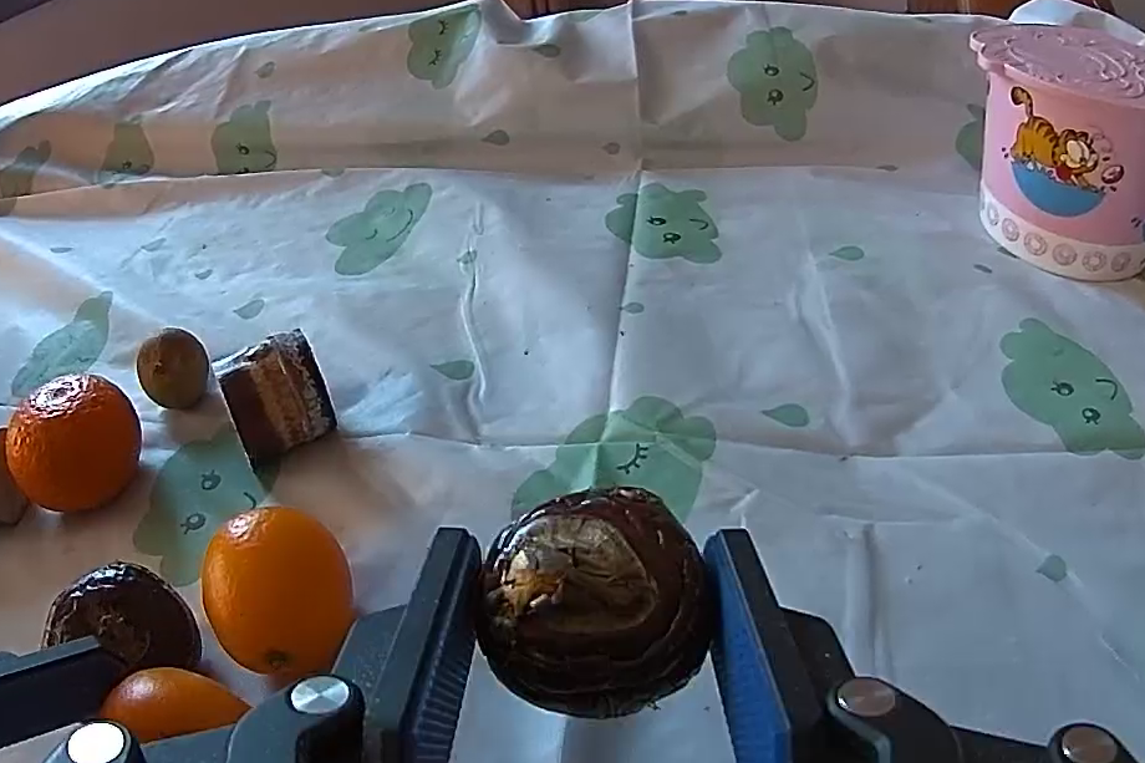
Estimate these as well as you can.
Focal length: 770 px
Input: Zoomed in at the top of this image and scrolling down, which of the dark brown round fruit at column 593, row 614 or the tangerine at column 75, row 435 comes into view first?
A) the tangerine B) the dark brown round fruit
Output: A
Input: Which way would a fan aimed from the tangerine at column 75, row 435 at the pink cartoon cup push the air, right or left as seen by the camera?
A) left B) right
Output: B
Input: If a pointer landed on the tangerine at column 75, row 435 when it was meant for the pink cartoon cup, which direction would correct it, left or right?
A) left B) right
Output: B
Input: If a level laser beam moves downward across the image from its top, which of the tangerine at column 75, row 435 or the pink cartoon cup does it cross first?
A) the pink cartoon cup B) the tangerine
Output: A
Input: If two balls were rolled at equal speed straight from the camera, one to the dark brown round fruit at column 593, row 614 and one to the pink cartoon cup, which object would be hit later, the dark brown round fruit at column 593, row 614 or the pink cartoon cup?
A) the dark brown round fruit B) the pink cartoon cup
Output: B
